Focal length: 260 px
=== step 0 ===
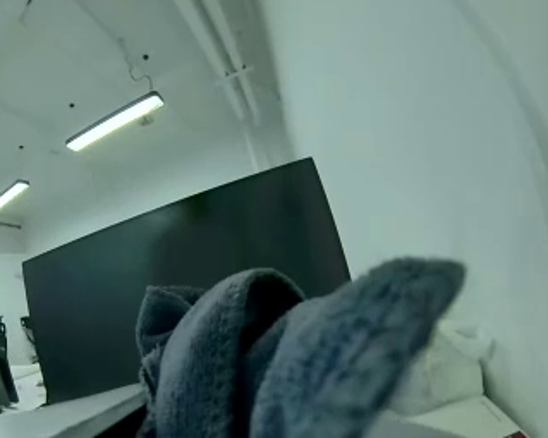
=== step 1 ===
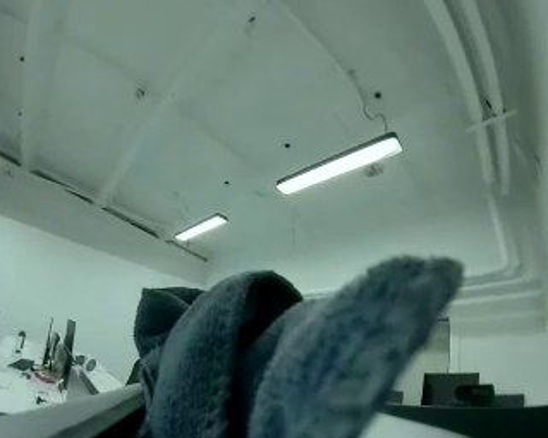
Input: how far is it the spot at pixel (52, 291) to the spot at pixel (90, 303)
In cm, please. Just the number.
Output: 68
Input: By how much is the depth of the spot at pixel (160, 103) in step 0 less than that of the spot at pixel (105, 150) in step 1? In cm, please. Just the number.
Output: 75
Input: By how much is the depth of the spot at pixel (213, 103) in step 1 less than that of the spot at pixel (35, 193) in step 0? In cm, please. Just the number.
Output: 93
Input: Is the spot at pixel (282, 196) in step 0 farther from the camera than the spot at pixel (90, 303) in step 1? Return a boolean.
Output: false
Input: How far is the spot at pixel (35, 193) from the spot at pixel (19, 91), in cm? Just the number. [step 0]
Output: 251
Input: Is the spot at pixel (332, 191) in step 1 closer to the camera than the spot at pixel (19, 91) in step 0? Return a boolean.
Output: false
